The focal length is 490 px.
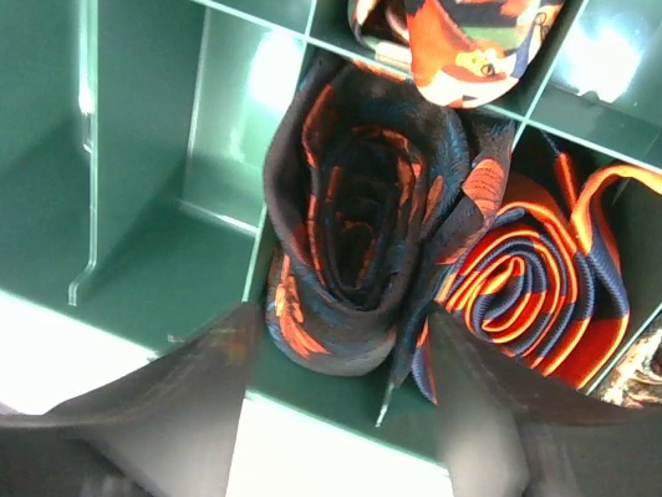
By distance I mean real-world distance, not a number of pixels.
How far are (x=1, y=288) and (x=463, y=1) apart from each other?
0.179 m

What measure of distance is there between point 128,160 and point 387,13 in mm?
105

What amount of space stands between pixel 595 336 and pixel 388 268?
0.072 metres

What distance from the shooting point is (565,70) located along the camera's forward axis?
0.170 meters

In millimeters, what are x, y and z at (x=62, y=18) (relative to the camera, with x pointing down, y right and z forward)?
(-94, -110, 204)

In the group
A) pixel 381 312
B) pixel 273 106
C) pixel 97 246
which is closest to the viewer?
pixel 381 312

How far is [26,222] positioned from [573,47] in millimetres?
220

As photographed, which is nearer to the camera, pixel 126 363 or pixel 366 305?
pixel 366 305

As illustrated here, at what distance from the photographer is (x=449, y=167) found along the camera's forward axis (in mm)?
133

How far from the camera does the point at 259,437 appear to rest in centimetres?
32.5

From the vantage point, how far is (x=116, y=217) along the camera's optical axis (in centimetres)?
18.5

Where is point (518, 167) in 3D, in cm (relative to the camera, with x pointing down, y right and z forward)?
(-2.7, 6.1, 15.7)

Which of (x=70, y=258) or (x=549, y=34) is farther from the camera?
(x=70, y=258)

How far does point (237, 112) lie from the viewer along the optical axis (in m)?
0.213

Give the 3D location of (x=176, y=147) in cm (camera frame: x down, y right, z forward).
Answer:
(-4.4, -6.7, 21.5)

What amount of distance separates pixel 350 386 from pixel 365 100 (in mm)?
102

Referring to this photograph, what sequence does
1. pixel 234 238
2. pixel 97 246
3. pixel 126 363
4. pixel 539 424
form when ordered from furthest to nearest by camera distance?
pixel 126 363, pixel 234 238, pixel 97 246, pixel 539 424

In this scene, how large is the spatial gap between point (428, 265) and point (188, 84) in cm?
13.0

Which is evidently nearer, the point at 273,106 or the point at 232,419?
the point at 232,419

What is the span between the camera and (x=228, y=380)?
111 mm

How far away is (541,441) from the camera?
1.99 inches

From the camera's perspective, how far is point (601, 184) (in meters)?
0.132

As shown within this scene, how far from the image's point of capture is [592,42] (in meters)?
0.164
